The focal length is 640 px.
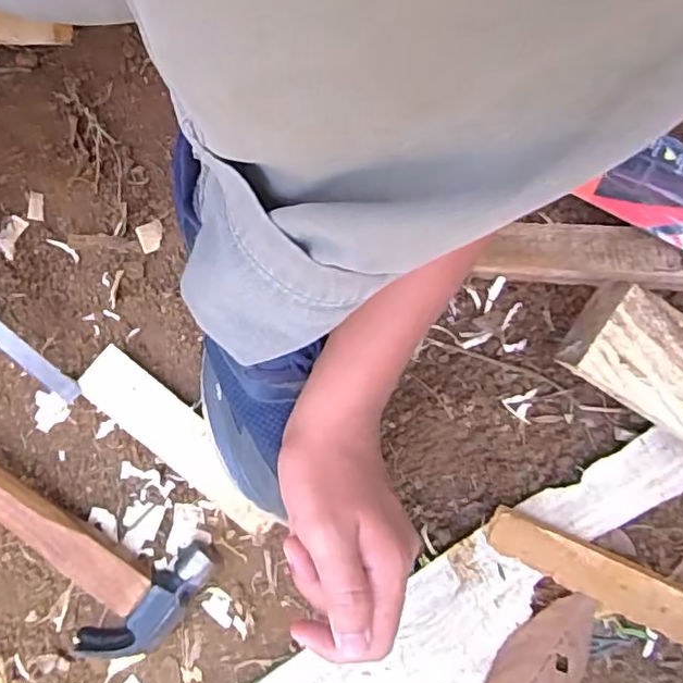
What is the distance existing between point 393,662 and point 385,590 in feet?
0.407

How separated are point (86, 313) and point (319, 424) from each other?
8.05 inches

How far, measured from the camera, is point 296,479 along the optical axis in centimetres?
33.0

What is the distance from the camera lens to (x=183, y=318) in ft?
1.445

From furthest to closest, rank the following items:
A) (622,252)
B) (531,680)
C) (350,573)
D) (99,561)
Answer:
(622,252) → (531,680) → (99,561) → (350,573)

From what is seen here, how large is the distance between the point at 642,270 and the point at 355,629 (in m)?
0.323

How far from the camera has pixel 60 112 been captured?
17.39 inches

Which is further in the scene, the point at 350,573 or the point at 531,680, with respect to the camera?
the point at 531,680

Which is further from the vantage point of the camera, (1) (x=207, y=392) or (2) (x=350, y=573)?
(1) (x=207, y=392)

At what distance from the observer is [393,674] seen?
0.419m

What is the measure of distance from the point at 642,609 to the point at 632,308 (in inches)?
7.46

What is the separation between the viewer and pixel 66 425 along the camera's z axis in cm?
41.8

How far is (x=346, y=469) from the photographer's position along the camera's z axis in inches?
12.86

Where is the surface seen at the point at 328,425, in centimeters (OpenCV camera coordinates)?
(-0.8, 4.3, 33.5)

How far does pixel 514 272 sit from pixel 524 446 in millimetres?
124

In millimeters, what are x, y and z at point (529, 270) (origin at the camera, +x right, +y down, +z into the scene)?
(132, -53, 484)

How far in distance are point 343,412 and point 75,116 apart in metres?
0.302

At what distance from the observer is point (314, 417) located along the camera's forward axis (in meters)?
0.339

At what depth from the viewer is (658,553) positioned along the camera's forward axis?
461 millimetres

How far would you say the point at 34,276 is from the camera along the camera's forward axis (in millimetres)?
428

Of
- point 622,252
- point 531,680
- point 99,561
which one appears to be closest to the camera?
point 99,561

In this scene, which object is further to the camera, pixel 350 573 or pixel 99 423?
pixel 99 423

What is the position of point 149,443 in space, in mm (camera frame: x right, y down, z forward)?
(-128, 67, 414)
